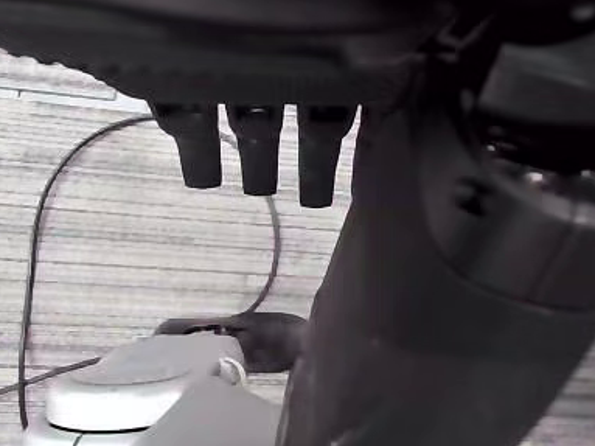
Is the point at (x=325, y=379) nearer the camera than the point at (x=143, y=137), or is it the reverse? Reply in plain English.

The point at (x=325, y=379), I think.

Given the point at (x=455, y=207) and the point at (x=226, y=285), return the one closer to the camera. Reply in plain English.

Should be the point at (x=455, y=207).

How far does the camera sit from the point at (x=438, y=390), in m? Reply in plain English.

It's 0.069 metres away.

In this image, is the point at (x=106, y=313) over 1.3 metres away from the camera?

no

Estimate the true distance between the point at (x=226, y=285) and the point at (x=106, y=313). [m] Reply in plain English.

Best guess: 0.139 metres.

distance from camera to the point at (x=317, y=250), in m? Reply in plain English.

Somewhere near 0.627 metres.

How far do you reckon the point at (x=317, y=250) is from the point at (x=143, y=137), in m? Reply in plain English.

Estimated: 0.264 metres.

